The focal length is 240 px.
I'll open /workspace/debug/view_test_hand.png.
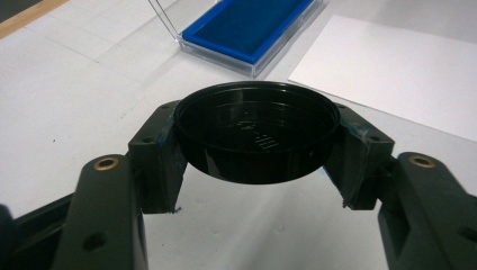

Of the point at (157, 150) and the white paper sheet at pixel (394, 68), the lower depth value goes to the point at (157, 150).
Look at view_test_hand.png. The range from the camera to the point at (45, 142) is 18 centimetres.
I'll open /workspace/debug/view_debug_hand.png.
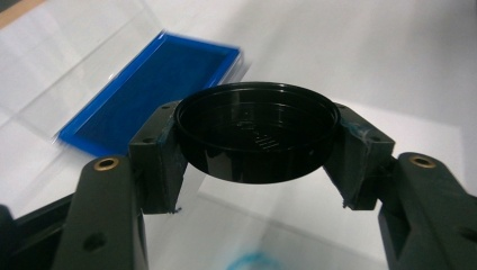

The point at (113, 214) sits 5 centimetres from the camera.
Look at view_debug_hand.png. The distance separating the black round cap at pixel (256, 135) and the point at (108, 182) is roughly 5 centimetres.
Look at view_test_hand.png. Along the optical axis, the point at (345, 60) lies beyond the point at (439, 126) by 5 centimetres.
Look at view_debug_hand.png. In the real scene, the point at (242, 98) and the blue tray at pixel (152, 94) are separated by 12 centimetres, point to point.
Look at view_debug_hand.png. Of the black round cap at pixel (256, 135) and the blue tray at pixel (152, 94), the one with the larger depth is the blue tray.
